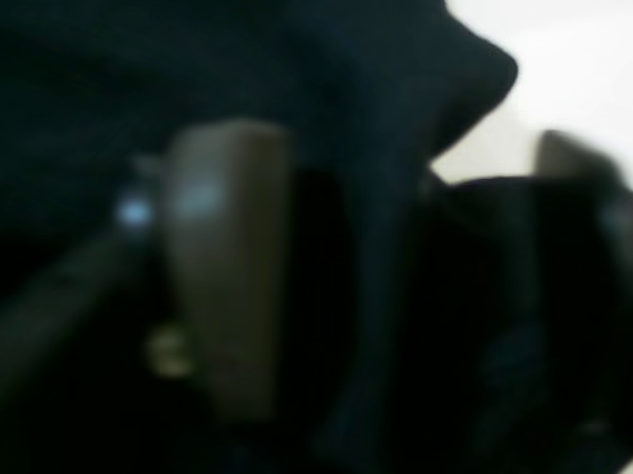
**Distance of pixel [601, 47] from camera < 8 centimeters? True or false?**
false

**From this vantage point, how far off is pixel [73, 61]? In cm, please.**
12.7 centimeters

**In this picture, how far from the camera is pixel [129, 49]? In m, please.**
0.127 meters

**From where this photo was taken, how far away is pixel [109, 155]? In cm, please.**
12.7 centimeters

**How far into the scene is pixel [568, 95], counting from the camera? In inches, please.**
5.9 inches

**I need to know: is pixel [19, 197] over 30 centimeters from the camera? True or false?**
false

